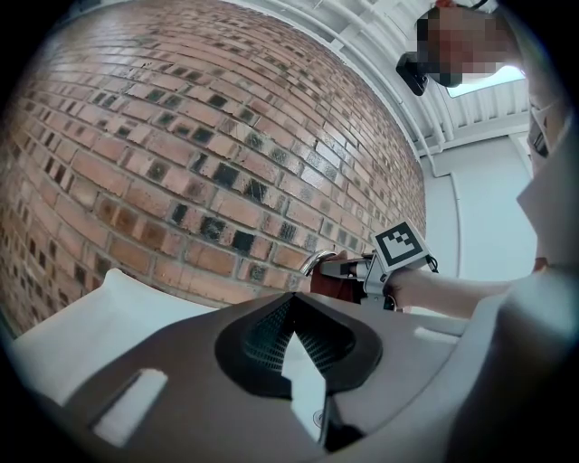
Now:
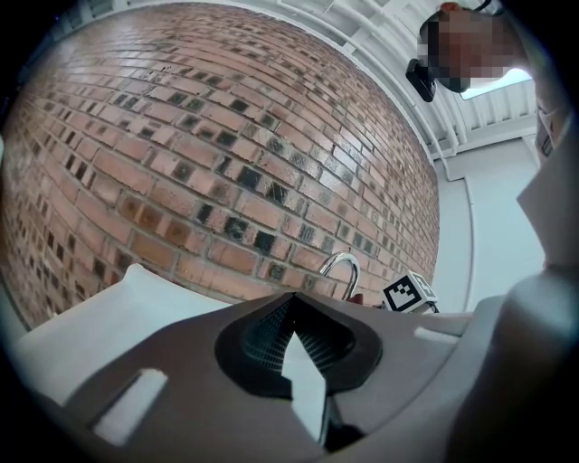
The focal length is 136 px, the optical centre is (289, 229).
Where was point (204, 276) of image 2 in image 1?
[182, 279]
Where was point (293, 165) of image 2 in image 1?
[273, 160]
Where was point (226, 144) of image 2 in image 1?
[202, 140]
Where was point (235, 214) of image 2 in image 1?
[211, 214]
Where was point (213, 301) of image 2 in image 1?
[194, 305]
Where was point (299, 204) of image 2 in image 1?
[280, 202]
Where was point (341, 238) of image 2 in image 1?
[325, 235]
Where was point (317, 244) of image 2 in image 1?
[299, 242]
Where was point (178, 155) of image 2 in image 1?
[153, 153]
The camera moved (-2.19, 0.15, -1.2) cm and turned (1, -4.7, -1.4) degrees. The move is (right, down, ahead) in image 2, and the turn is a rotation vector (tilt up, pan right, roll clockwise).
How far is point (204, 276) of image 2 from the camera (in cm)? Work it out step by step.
Same point in image 1: (182, 279)
Lens distortion: too large to triangulate
Estimated depth ≈ 26.4 cm
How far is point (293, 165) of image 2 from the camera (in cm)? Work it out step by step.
Same point in image 1: (273, 160)
Lens distortion: small
With the camera's turn undone = (273, 160) rotated by (-1, 4.7, 1.4) degrees = (286, 163)
Parallax in x = 286 - 293 = -7 px, too small to triangulate
Estimated depth ≈ 35.3 cm
